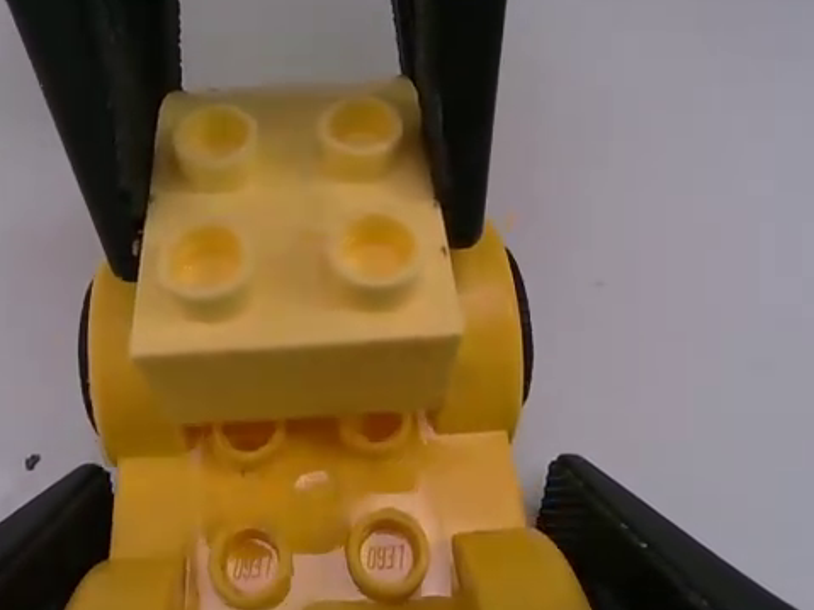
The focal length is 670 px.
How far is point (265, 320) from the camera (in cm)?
6.7
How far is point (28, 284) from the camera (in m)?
0.124
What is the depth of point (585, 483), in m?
0.082
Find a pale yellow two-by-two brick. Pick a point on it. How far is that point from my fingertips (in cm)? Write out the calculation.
Where the fingertips would meet: pixel (330, 497), depth: about 9.5 cm
Pale yellow two-by-two brick: pixel (296, 209), depth: about 7.3 cm
Forward = object depth - fingertip depth = 7.3 - 9.5 = -2.2 cm
Right of the fingertips: about -0.4 cm
Down from the fingertips: about -4.0 cm
Distance = sqrt(forward^2 + right^2 + down^2) = sqrt((-2.2)^2 + (-0.4)^2 + (-4.0)^2) = 4.6 cm
